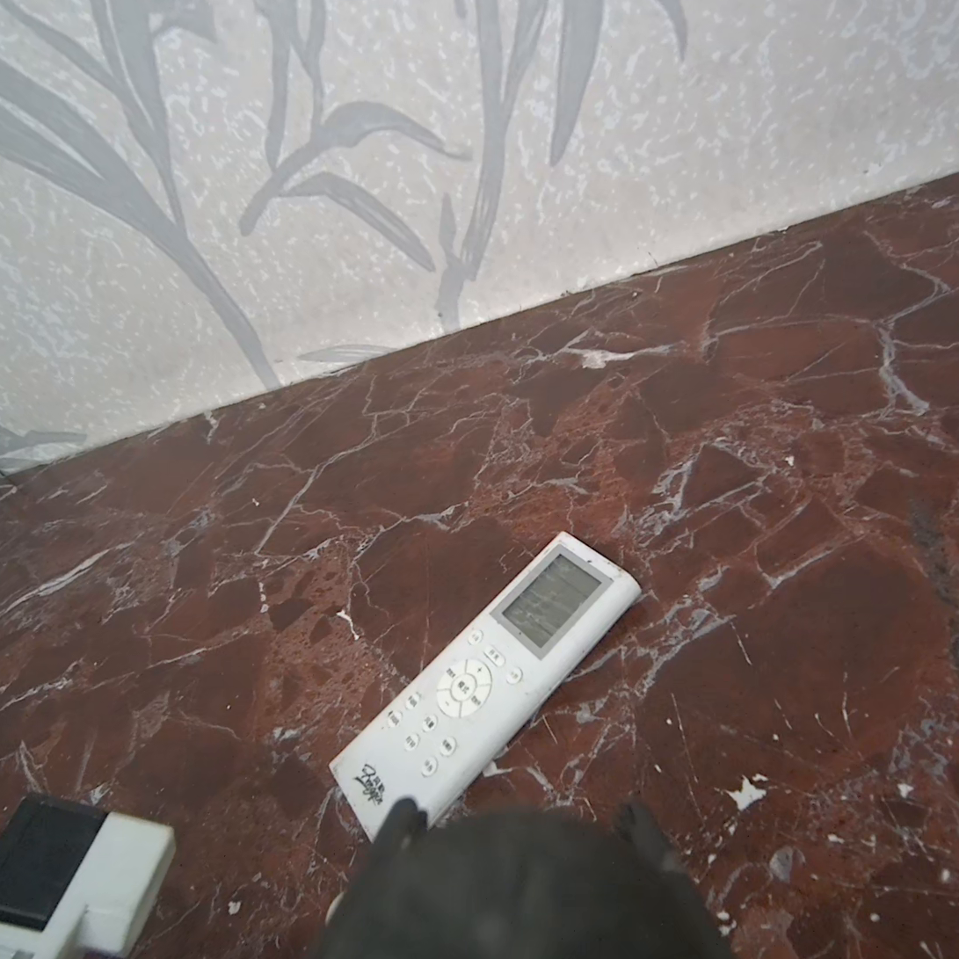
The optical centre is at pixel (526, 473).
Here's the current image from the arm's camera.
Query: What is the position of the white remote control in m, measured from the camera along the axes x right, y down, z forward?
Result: (-0.035, 0.103, 0.258)
